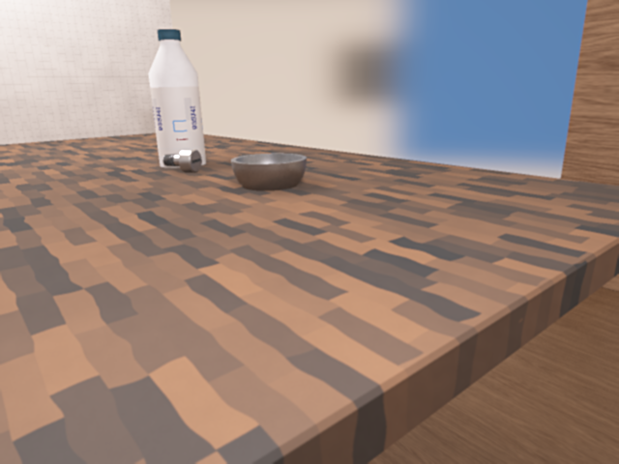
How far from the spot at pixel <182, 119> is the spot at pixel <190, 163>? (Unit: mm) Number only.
80
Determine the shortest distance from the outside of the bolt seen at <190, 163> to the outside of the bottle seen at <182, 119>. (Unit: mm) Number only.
21
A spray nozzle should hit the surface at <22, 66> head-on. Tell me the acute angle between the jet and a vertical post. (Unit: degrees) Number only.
90
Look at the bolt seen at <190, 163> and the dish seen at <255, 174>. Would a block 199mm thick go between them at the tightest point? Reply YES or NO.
NO
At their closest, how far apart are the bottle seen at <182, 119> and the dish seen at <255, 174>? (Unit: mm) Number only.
144
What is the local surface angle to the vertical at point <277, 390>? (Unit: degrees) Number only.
90
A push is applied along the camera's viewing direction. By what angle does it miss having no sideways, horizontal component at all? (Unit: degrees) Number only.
72
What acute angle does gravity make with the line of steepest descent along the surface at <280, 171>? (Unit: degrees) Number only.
9
